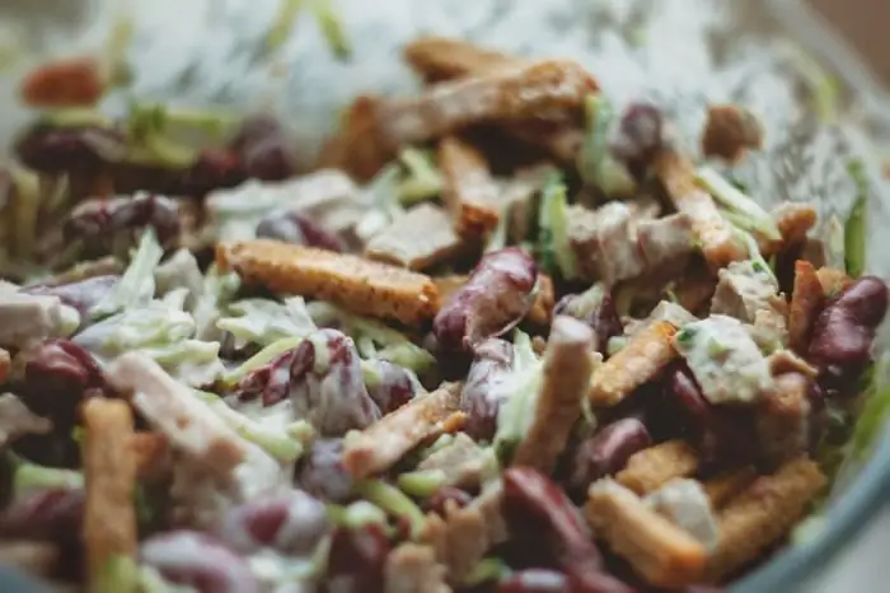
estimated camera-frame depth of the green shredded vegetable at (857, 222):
275 millimeters.
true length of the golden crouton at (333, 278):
34 millimeters.
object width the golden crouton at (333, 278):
7 millimeters.
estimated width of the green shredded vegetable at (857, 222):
3 millimeters.
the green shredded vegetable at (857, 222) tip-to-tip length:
17 millimeters.
